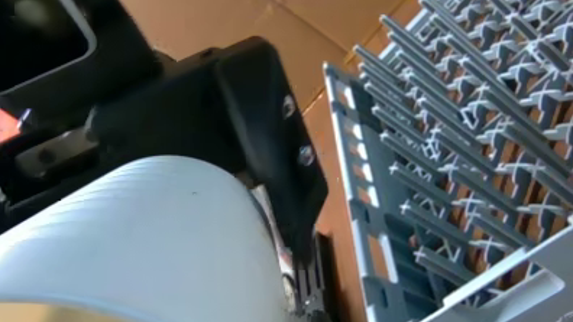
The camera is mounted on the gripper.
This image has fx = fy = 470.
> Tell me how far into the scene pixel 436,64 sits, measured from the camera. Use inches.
approximately 22.6 inches
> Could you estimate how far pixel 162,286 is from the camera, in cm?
approximately 6.8 centimeters
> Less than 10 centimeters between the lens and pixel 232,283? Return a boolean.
true
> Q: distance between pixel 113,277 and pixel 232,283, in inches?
approximately 0.9 inches
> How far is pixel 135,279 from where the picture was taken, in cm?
approximately 6.7 centimeters
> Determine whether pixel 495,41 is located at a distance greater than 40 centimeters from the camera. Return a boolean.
true
